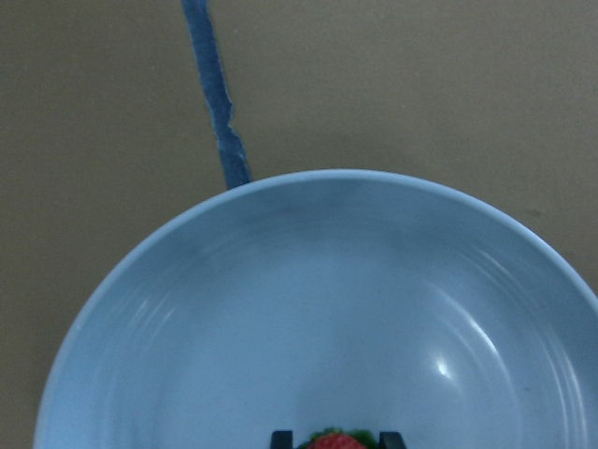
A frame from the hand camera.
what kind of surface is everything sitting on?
It's a plain brownish-grey flat surface with a strip of tape on it.

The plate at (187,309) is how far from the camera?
approximately 15.5 cm

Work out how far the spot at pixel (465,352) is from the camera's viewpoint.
approximately 15.6 cm

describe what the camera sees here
A large pale blue round dish sits on a brownish surface with a dark blue strip behind it, and a red and green object is partly visible between two dark gripper tips at the bottom edge.

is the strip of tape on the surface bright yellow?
No, the strip is blue.

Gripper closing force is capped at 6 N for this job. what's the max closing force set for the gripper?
6 N

